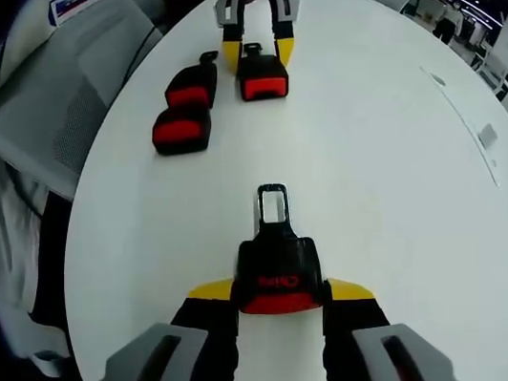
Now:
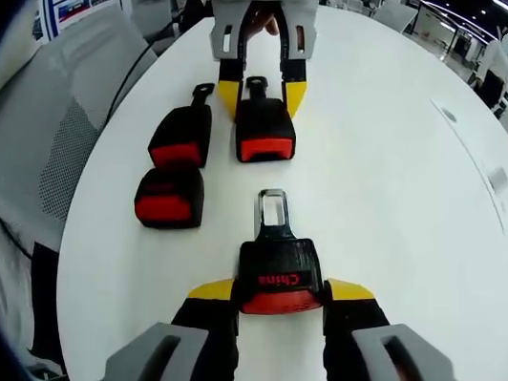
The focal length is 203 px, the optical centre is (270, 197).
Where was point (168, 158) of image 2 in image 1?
[181, 99]
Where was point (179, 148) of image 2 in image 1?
[191, 91]
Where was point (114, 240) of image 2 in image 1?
[129, 170]
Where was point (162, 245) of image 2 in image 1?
[173, 167]
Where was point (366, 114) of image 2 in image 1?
[355, 72]
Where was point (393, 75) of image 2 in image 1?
[386, 45]
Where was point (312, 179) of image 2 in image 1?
[303, 115]
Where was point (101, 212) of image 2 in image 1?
[118, 152]
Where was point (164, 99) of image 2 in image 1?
[174, 65]
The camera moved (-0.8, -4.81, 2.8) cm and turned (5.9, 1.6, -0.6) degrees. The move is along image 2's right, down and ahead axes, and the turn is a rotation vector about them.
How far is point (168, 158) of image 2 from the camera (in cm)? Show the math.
Same point in image 1: (181, 99)
Lens distortion: too large to triangulate
Estimated depth ≈ 15.3 cm
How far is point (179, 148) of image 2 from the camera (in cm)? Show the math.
Same point in image 1: (191, 91)
Lens distortion: too large to triangulate
Estimated depth ≈ 14.9 cm
